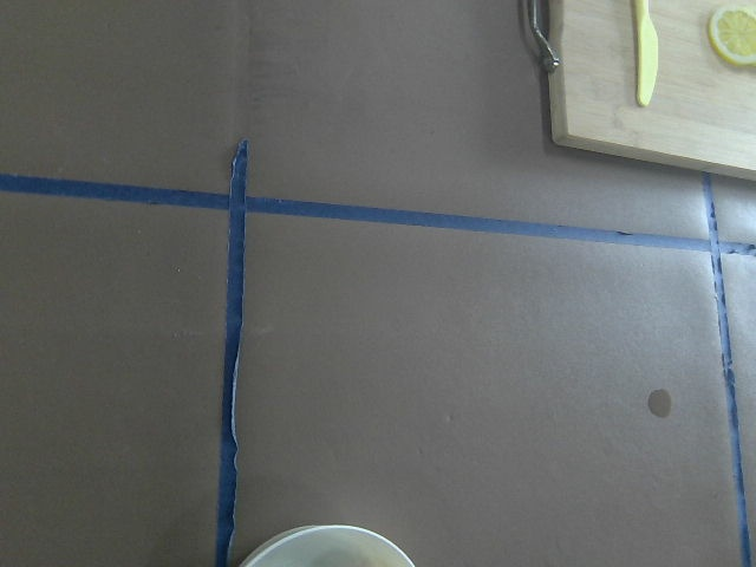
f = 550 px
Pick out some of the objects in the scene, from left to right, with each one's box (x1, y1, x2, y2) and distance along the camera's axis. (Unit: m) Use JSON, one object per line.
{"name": "wooden cutting board", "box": [549, 0, 756, 180], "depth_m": 0.468}
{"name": "yellow plastic knife", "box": [634, 0, 658, 106], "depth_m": 0.457}
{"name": "lemon slice", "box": [709, 6, 756, 66], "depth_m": 0.494}

